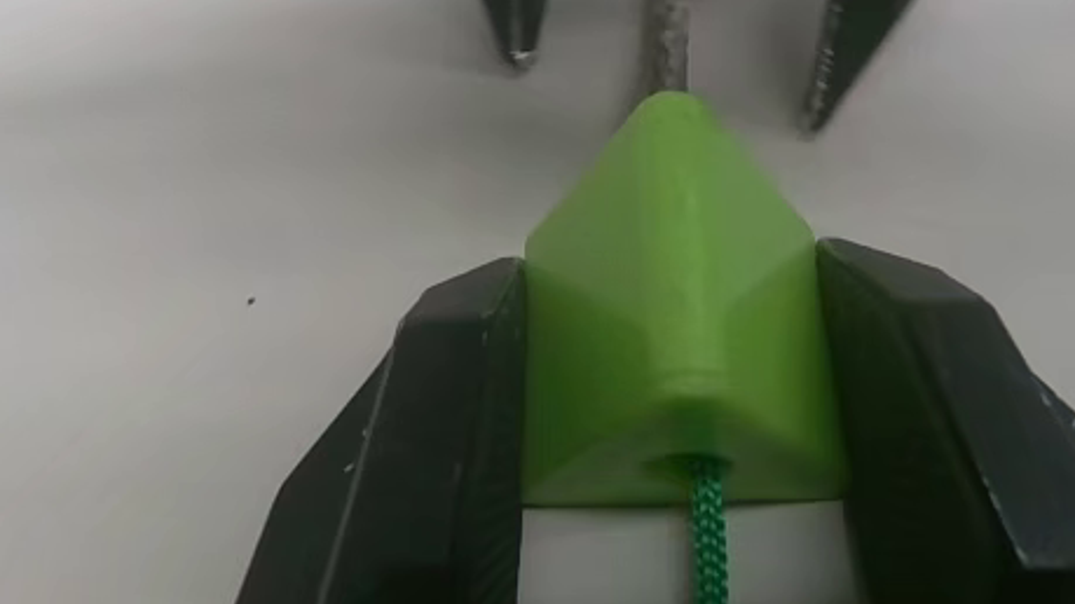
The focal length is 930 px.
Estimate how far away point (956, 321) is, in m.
0.07
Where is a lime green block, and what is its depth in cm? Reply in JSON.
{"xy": [675, 333], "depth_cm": 7.3}
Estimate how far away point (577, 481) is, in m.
0.08
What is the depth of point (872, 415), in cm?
7.8
